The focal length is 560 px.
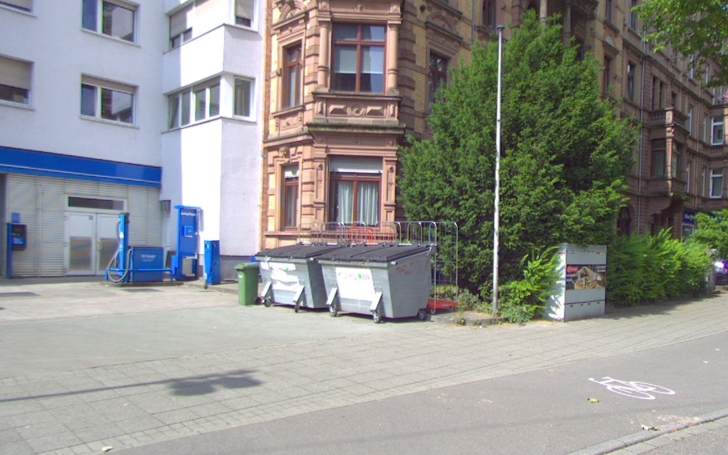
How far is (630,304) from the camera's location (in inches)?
573

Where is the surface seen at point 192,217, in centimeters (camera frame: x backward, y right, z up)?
(-1890, -561, 31)

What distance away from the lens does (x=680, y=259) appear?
53.8 ft

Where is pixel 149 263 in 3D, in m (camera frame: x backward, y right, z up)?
(-17.64, -6.55, -1.08)

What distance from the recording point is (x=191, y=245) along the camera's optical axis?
18893 millimetres

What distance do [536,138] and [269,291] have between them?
6.67m

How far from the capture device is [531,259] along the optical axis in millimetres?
11702

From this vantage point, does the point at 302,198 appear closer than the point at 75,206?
Yes

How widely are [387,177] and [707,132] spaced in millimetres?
34356

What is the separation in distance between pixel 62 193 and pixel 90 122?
2491mm

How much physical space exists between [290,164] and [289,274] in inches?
256

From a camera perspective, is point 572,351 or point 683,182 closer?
point 572,351

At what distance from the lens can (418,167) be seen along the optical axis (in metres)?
12.4

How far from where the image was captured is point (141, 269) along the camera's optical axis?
17366mm

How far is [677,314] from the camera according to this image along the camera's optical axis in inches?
505

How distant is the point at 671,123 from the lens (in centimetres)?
3011

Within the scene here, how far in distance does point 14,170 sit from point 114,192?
304 centimetres

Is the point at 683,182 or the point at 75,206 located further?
the point at 683,182

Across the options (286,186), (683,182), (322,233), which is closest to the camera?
(322,233)

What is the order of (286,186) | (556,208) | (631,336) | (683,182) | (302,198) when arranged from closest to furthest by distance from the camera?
(631,336), (556,208), (302,198), (286,186), (683,182)

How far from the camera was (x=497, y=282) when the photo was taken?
1159cm

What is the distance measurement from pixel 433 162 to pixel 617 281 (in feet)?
19.2

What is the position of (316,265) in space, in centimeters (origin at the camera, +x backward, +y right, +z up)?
(-1177, -98, -76)
